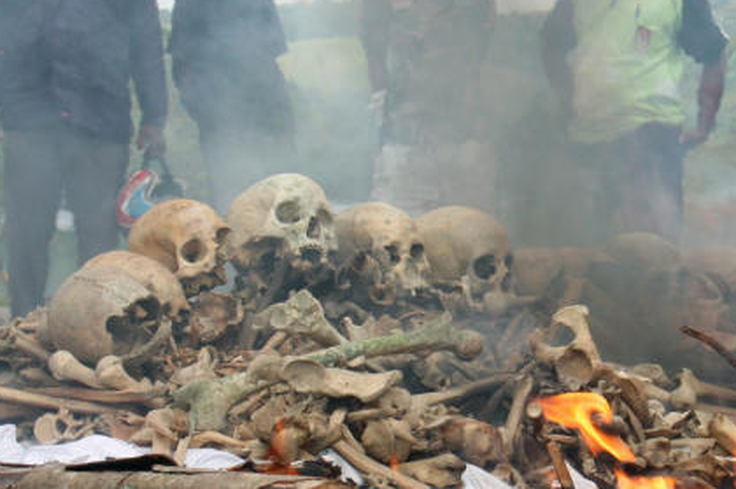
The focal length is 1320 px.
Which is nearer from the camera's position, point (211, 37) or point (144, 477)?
point (144, 477)

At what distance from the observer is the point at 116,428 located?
5384 mm

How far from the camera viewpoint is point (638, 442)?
14.1 feet

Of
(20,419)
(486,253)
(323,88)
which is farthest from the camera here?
(323,88)

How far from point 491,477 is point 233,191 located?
16.3ft

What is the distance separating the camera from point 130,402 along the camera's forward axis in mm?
5623

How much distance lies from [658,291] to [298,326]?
1826 millimetres

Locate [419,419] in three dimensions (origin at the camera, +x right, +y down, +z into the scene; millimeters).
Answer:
(190, 647, 4839)

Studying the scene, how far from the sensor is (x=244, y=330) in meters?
6.27

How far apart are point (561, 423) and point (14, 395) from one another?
100 inches

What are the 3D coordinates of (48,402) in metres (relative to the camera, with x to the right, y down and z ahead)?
(-1.33, 0.67, 5.66)

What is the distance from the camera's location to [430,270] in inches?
268

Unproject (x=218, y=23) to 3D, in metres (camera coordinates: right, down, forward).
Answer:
(-0.93, -1.38, 8.63)

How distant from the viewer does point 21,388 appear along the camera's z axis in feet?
19.2

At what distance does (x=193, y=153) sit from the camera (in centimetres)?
2056

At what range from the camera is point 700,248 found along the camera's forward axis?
6.77m

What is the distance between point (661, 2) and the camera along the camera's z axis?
812cm

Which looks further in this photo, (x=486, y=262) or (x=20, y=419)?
(x=486, y=262)

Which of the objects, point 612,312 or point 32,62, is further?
point 32,62

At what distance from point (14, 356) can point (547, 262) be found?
2655mm

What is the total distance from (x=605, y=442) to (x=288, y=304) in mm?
2644

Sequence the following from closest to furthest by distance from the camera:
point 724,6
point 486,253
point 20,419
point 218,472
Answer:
1. point 218,472
2. point 20,419
3. point 486,253
4. point 724,6

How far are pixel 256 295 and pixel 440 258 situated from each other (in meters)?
1.01
